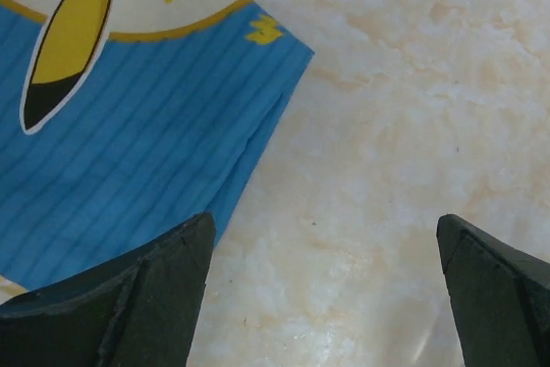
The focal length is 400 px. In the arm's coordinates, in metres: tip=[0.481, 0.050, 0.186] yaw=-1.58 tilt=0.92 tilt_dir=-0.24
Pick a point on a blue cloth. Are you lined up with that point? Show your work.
Blue cloth: at (116, 143)
Spot straight below the gripper: (267, 202)
Error right in the image: about -0.101 m
Error up in the image: about 0.041 m
Image right, in the arm's axes = (cos(yaw), sin(yaw)) = (cos(-1.58), sin(-1.58)) = (-0.009, -1.000)
Image up, in the arm's axes = (-sin(yaw), cos(yaw)) = (1.000, -0.009)
Move = error right * image right + error up * image up = -0.101 * (-0.009, -1.000) + 0.041 * (1.000, -0.009) = (0.042, 0.101) m
New position = tip + move = (0.481, 0.050) + (0.042, 0.101) = (0.523, 0.151) m
Distance to move = sqrt(0.042^2 + 0.101^2) = 0.109 m
Lined up (within 0.02 m)? 0.109 >= 0.02, so no
